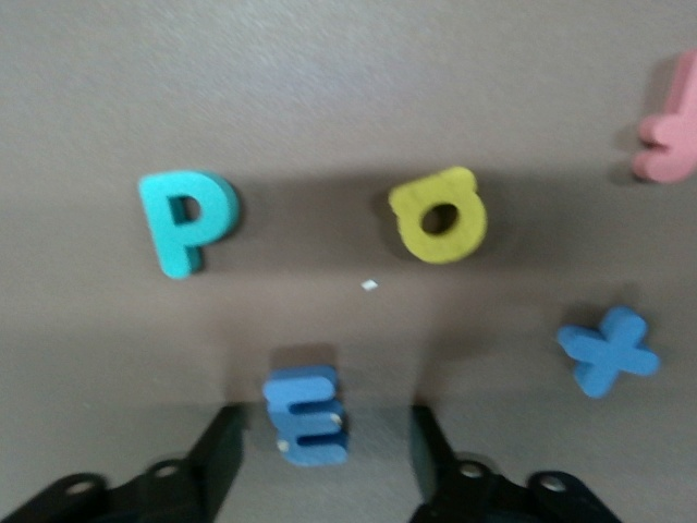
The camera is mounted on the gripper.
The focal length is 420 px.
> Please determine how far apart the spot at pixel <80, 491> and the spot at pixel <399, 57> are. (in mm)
About 136 millimetres.
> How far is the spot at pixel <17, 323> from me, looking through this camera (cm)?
I'd say 14.4 centimetres.
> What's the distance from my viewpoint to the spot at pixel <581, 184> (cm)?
That's 12.0 centimetres.
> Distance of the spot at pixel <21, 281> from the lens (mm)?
That's 139 millimetres.
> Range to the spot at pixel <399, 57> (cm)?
Somewhere near 11.2 centimetres.
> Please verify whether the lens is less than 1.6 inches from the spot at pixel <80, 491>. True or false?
false
